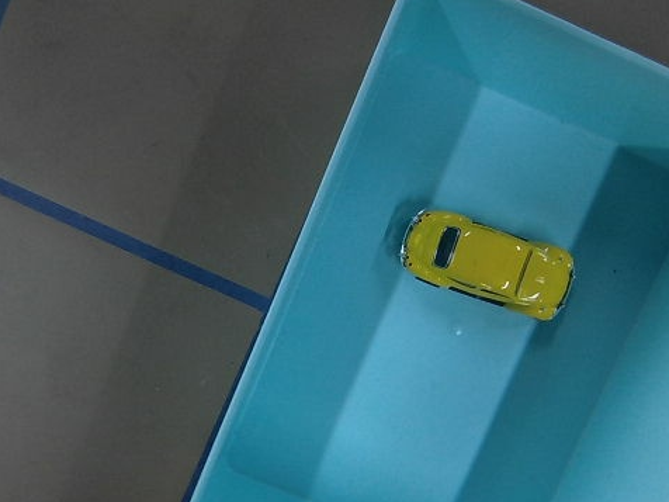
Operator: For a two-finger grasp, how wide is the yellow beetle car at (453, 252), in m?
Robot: Just about 0.042 m.
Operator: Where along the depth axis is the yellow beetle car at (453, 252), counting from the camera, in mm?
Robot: It's 401 mm away.
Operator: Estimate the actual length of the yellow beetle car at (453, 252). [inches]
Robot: My estimate is 4.2 in.
